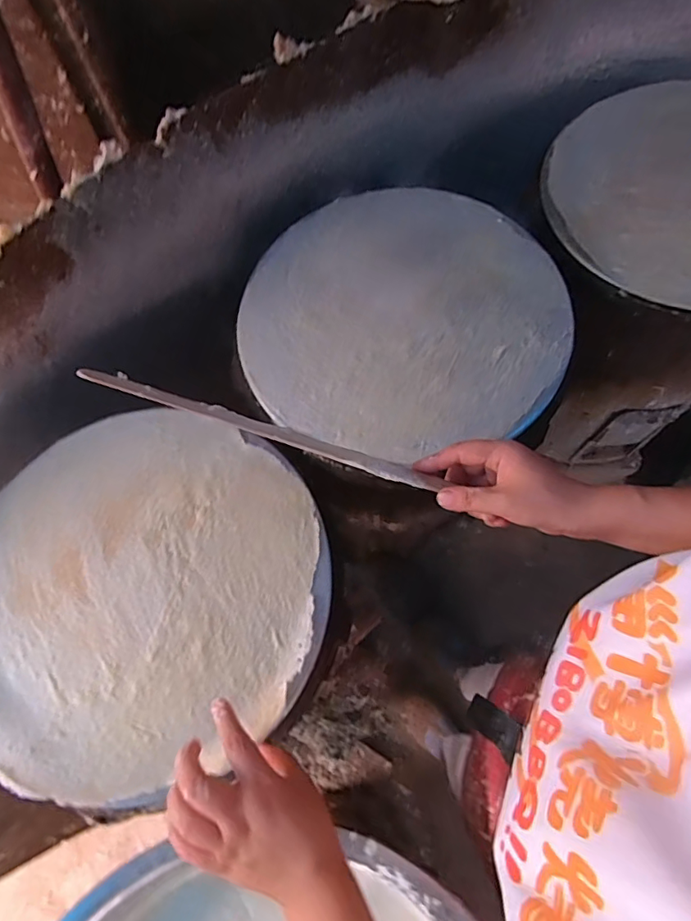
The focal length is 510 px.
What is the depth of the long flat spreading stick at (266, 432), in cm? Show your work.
Opposite edges: (78, 371), (442, 489)
True span: about 31.8 cm
Span in the image = sqrt((442 - 78)^2 + (489 - 371)^2) = 383 px
Depth = focal length * true span / span in the image = 510 * 31.8 / 383 = 42.3 cm
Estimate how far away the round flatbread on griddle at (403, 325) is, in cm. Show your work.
Opposite edges: (235, 327), (574, 325)
True span: about 39.0 cm
Span in the image = sqrt((574 - 235)^2 + (327 - 325)^2) = 339 px
Depth = focal length * true span / span in the image = 510 * 39.0 / 339 = 58.7 cm
